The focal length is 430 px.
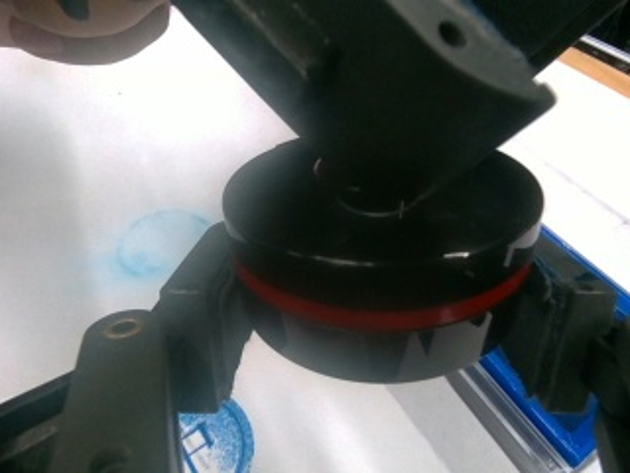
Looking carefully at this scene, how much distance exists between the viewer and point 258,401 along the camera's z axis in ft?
0.525

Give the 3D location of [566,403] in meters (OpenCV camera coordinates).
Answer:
(0.042, 0.028, 0.069)

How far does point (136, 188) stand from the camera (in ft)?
0.775

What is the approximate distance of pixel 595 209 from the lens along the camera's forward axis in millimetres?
250

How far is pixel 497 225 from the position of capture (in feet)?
0.205

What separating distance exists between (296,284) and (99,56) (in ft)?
0.324

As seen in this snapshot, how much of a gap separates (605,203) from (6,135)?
36.3cm

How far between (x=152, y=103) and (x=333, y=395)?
0.230 metres

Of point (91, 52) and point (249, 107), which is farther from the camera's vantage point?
point (249, 107)

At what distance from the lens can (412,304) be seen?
6.8cm

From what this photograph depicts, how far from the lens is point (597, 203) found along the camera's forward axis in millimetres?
254

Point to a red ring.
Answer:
(382, 318)

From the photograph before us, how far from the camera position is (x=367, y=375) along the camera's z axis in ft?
0.248

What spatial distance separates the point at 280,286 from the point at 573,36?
6.3 centimetres

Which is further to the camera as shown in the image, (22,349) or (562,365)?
(22,349)

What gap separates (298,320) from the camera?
0.238 feet

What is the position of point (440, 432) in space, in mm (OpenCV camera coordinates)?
(46, 72, 155)

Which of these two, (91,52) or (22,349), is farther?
(22,349)
